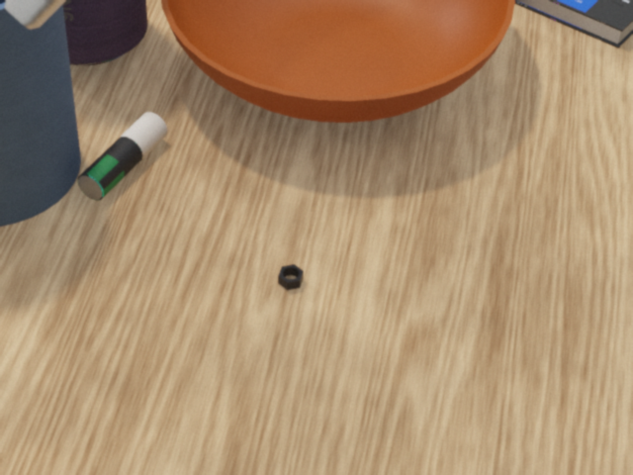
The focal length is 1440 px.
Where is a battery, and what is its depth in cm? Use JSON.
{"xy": [122, 156], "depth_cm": 64.0}
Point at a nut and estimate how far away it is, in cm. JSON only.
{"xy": [291, 272], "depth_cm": 60.9}
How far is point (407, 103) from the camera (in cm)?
63.7
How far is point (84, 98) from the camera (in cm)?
68.8
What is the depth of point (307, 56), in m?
0.71
